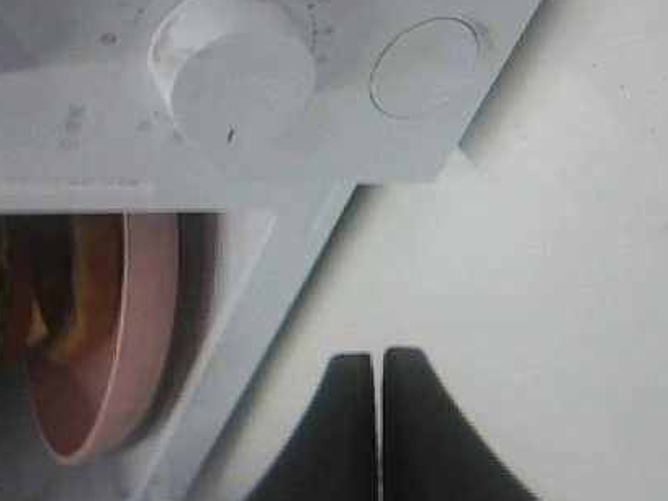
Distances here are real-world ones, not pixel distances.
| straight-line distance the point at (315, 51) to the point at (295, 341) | 7 inches |
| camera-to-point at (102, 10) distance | 7 inches |
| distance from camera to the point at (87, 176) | 9 inches |
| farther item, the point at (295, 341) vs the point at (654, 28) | The point at (295, 341) |
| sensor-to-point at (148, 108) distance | 8 inches |
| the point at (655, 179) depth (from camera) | 9 inches |
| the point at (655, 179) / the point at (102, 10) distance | 6 inches |
